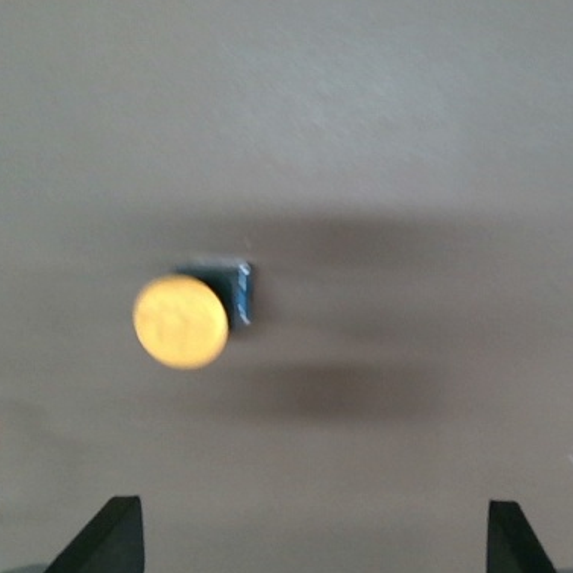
**Ignoring left-right and up-down, how far ahead of the fingers along the tool axis is the yellow button? Roughly is fine. Say it as you would aloud.**
Nine centimetres

**vertical distance from gripper axis to the yellow button (tool frame)? Roughly is fine. Say it as you would aloud.**
Up by four centimetres

**The yellow button, left of the hand or right of it?**
Left

